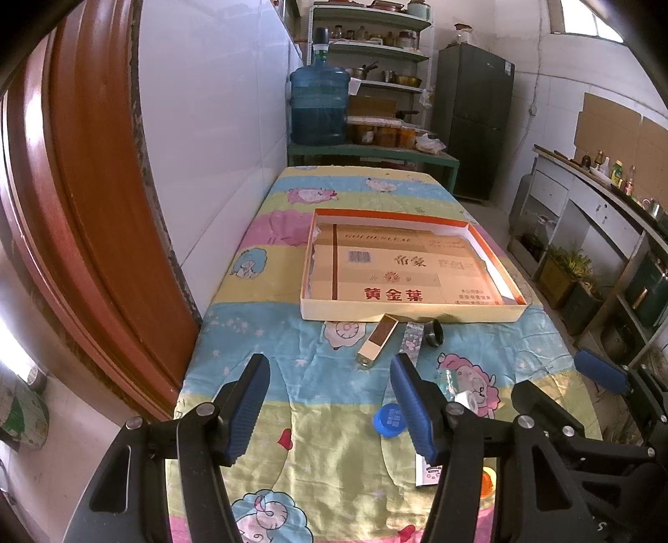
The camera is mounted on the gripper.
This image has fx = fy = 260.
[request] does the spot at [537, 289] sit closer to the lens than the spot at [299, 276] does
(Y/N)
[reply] N
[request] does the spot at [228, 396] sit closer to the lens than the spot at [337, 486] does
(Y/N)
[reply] Y
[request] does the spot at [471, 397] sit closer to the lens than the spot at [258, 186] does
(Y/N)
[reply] Y
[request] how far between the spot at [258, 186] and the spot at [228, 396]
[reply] They're about 53.7 cm apart.
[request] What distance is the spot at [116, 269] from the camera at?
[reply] Estimated at 14.0 cm.
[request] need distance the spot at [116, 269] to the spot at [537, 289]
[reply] The distance is about 169.1 cm.
